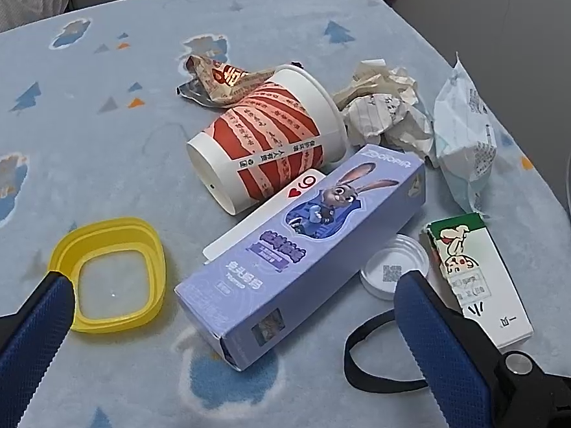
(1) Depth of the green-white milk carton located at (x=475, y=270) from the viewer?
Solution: approx. 17.3 cm
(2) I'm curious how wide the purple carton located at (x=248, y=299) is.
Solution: approx. 5.1 cm
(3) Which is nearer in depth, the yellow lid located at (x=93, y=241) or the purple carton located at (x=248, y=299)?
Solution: the purple carton
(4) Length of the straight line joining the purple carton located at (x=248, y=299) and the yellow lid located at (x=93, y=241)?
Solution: approx. 11.8 cm
